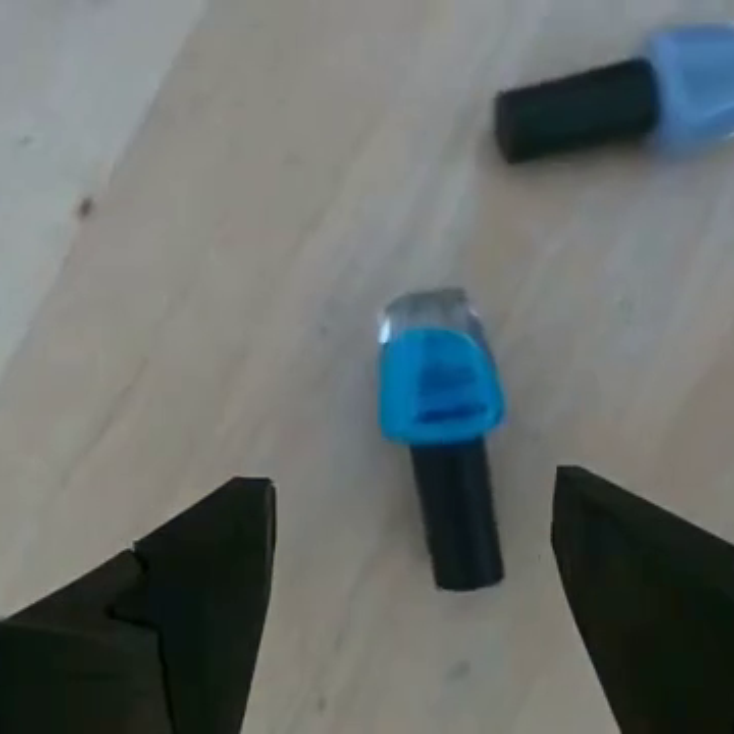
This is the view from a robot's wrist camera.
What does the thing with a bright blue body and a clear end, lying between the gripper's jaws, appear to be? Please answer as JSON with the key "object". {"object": "a small bottle, like nail polish, with a long black cap"}
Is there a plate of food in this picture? No, there isn't.
Report the horizontal and vertical correction that brings the gripper in line with the pale blue bottle at pixel 651,100. Report lengths in inches. Digits only. Use signs: + is left and up. [-2.1, 2.4]
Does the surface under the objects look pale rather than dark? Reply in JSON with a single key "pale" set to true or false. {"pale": true}
